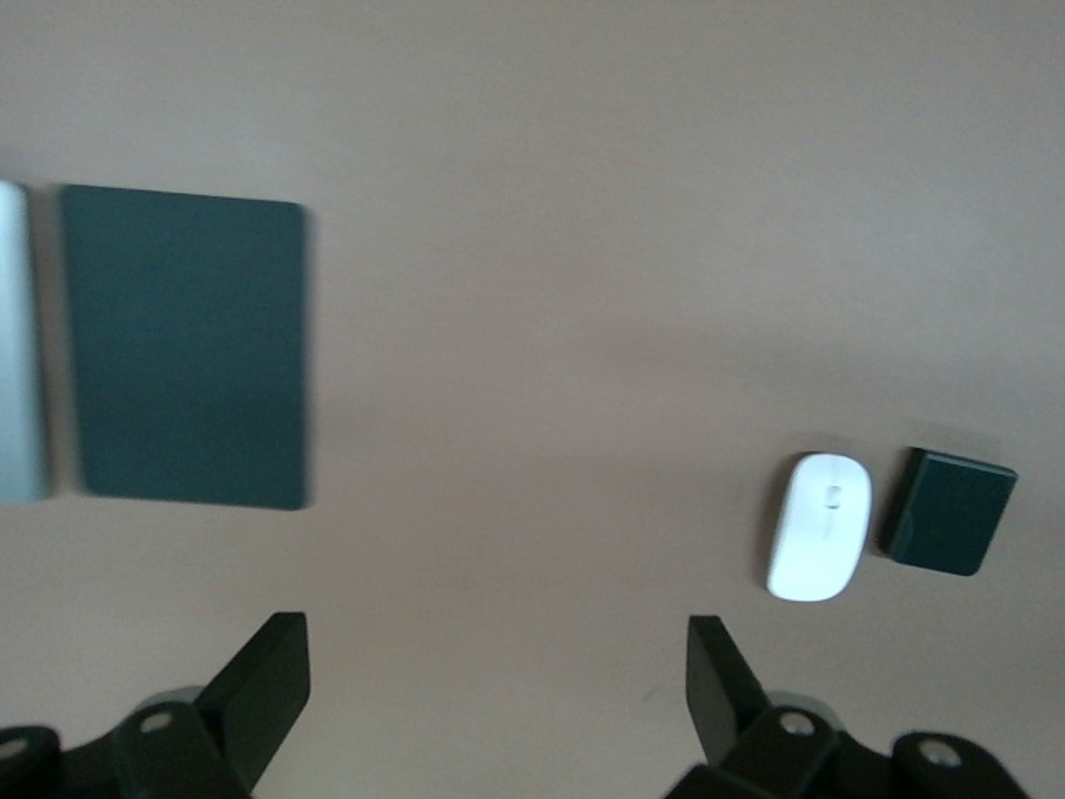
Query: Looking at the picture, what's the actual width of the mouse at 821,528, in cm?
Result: About 6.3 cm
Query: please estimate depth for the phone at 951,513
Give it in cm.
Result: About 45.7 cm
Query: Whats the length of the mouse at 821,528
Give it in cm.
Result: About 11.0 cm
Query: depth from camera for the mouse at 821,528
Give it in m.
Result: About 0.445 m
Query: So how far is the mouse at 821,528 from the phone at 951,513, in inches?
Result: About 3.9 in
